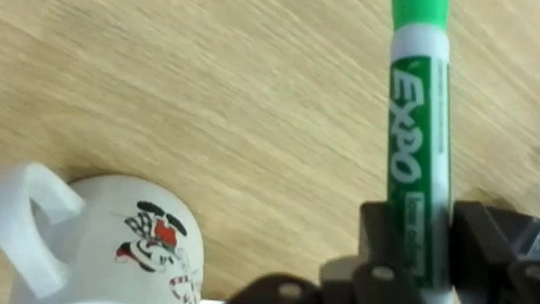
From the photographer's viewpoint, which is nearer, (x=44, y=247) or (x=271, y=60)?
(x=44, y=247)

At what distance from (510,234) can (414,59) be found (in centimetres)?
23.7

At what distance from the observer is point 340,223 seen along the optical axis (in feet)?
1.271

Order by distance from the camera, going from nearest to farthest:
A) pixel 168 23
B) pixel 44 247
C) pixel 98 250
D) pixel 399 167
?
pixel 399 167 → pixel 44 247 → pixel 98 250 → pixel 168 23

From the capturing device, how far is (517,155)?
37.9 centimetres

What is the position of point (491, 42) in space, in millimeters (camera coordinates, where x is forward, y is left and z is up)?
(344, -119, 58)

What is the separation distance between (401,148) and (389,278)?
4.7cm

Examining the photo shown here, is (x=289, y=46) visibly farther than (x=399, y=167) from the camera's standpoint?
Yes

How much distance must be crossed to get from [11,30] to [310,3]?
14.3 centimetres

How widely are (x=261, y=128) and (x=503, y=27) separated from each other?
0.139 metres

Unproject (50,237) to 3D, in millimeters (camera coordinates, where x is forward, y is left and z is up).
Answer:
(303, 100, -39)

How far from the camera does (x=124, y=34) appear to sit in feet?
1.057

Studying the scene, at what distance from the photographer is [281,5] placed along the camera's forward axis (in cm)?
32.4

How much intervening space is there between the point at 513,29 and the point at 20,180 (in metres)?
0.254

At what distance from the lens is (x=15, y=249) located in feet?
0.870

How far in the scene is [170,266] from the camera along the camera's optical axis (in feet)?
1.021

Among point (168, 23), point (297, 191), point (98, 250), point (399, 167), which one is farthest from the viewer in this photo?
point (297, 191)

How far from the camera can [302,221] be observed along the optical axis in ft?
1.260

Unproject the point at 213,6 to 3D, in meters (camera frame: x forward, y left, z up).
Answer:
(0.320, 0.027, 0.071)

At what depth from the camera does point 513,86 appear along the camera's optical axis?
0.358m

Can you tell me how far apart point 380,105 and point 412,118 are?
194mm

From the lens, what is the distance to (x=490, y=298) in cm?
13.0
